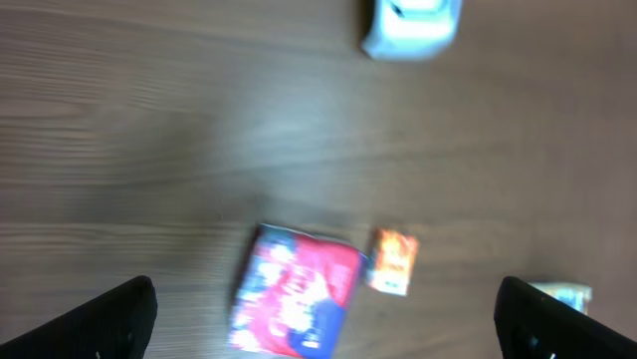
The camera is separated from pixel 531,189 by 19.4in.
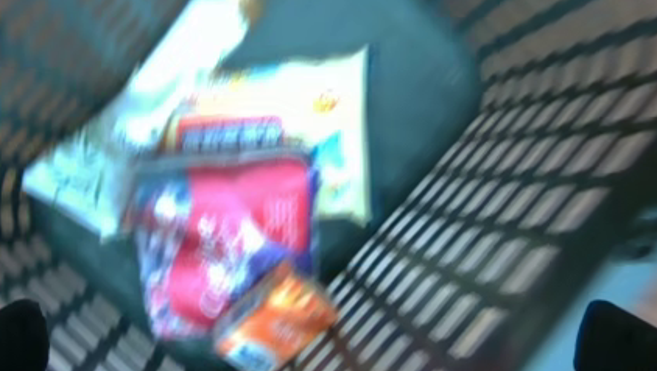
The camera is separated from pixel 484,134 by 15.3in.
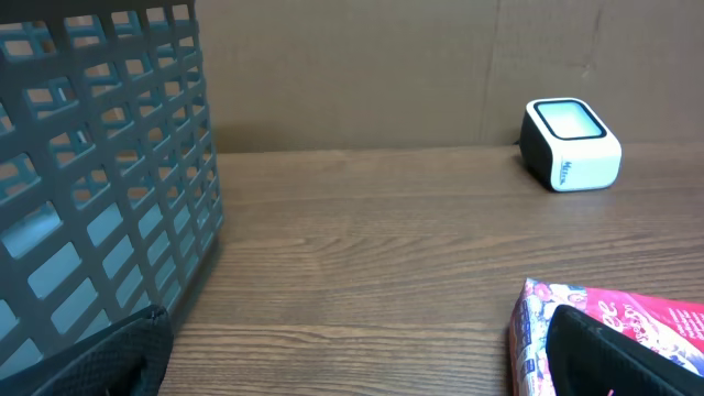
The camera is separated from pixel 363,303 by 12.6in.
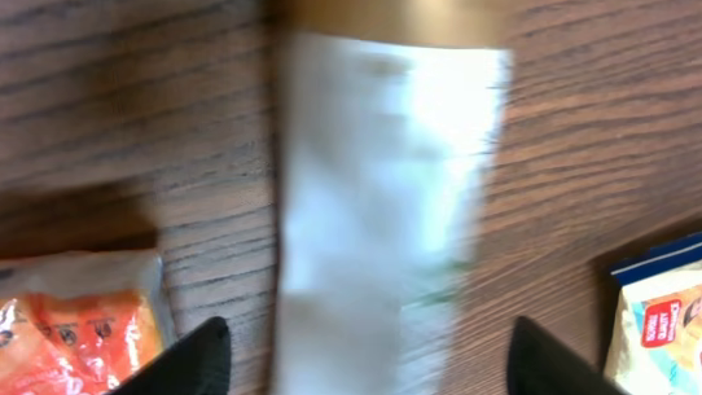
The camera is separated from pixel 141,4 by 4.3in.
